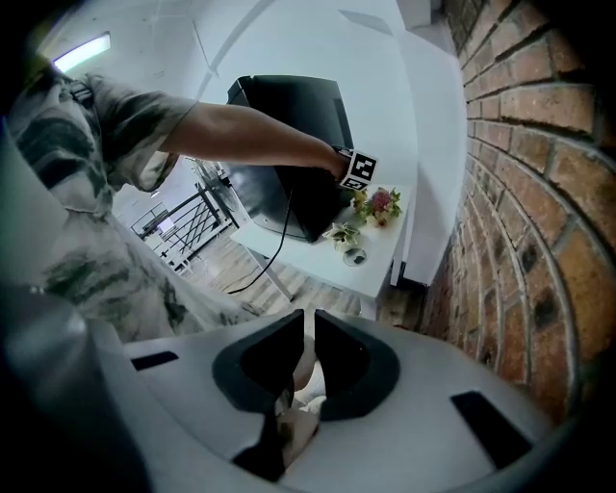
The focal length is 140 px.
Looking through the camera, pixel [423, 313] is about 0.723 m away.
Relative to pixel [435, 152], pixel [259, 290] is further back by 0.990 m.
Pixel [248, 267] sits 1.736 m from the camera.
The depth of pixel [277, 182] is 0.362 m.
